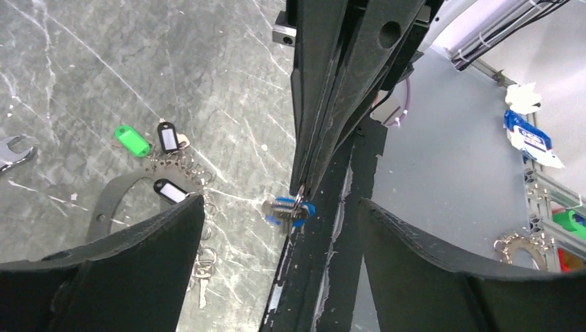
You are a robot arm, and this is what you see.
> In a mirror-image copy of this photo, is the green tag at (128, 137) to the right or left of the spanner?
left
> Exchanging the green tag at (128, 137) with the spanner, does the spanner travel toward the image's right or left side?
right
